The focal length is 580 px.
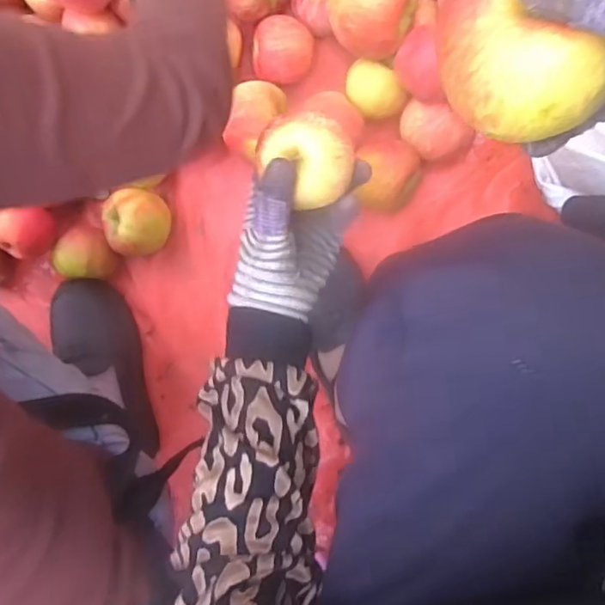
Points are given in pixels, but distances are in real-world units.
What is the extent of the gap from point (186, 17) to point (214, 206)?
0.323 meters

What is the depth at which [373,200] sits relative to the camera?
0.591 meters

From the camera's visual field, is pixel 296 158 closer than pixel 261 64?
Yes

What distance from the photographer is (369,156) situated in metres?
0.581

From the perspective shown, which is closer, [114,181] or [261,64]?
[114,181]

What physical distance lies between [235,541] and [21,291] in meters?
0.503

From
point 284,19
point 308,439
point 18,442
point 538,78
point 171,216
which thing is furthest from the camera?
point 171,216

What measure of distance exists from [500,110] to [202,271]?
494mm

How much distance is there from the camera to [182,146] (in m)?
0.358

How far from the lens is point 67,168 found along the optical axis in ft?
1.000

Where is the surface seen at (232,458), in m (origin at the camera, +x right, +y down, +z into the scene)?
(-0.047, 0.104, 0.387)

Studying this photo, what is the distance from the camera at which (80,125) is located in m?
0.300

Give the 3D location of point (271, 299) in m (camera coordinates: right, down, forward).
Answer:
(-0.023, -0.002, 0.422)

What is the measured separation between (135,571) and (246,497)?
0.109 meters

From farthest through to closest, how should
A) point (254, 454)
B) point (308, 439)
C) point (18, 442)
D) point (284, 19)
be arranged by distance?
point (284, 19) → point (308, 439) → point (254, 454) → point (18, 442)

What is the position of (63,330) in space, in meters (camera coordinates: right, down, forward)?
(-0.281, 0.033, 0.682)

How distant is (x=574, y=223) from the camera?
1.707 ft

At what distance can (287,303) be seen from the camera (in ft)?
1.399

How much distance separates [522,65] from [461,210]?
0.451 meters

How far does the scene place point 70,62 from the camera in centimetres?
29.6

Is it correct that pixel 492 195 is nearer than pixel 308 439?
No

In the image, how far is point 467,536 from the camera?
0.257 metres

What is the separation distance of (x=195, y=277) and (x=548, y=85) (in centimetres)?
51.5
